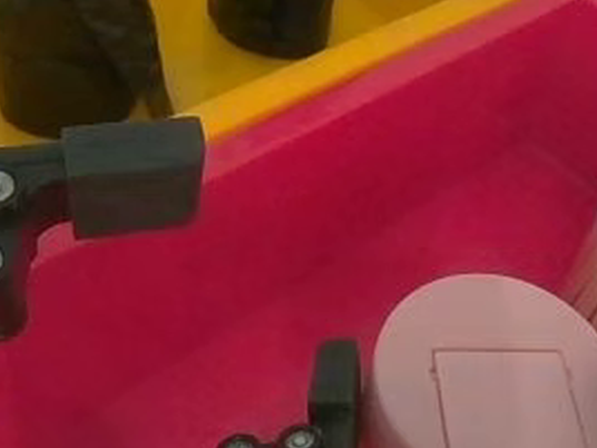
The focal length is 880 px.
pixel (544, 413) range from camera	5.6 in
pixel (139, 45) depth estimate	10.6 in
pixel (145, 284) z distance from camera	8.6 in
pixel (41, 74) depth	10.9 in
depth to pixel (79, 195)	4.8 in
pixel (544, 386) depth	5.7 in
